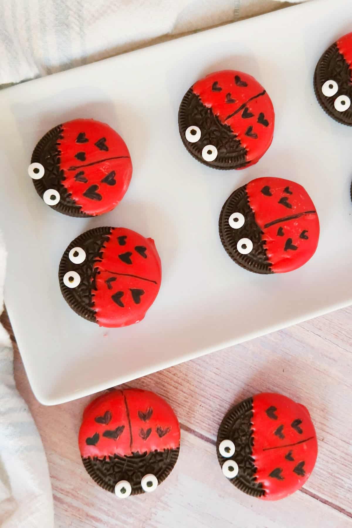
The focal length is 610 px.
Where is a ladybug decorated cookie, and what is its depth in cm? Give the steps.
Location: (267, 446)
Edge pixels: (266, 392), (268, 500)
Span in the image = sqrt((268 - 266)**2 + (500 - 392)**2) = 108 px
Physical span ~ 4.8 cm
Distance = focal length * physical span / span in the image = 610 * 4.8 / 108 = 27.1 cm
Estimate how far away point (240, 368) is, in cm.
28.3
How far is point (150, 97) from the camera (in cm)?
26.2
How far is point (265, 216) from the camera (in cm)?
25.0
